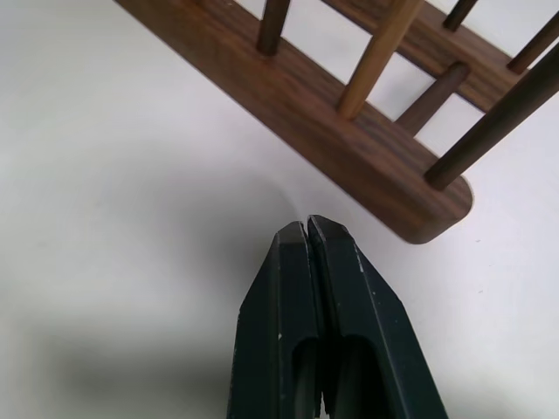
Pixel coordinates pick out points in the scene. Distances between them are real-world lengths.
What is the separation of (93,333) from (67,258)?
0.02 meters

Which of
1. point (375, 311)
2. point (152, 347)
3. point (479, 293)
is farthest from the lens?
point (479, 293)

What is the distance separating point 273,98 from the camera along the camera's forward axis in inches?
4.87

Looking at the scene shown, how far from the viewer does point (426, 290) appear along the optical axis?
113 millimetres

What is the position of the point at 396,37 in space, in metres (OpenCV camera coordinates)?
(0.033, -0.046, 0.092)

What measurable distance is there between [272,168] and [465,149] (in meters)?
0.06

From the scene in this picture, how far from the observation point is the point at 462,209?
4.34 inches

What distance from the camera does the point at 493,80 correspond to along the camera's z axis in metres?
0.17

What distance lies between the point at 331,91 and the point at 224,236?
0.06 metres

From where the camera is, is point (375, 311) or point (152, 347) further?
point (152, 347)

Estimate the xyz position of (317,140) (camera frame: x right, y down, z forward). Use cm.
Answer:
(1.5, -2.4, 12.1)

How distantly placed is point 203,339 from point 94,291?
32 mm

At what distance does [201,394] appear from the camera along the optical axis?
0.08 m

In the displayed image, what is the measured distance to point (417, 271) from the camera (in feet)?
0.38

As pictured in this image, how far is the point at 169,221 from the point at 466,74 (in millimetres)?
157

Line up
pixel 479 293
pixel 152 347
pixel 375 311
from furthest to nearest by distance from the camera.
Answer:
pixel 479 293
pixel 152 347
pixel 375 311

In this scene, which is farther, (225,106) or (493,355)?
(225,106)

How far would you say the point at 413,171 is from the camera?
0.11m

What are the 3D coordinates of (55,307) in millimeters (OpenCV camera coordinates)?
(-57, 26, 88)

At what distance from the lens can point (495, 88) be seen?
6.53 inches

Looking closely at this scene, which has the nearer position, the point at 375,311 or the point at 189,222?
the point at 375,311

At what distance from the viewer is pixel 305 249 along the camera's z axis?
7.6cm

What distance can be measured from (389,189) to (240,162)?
0.05 meters
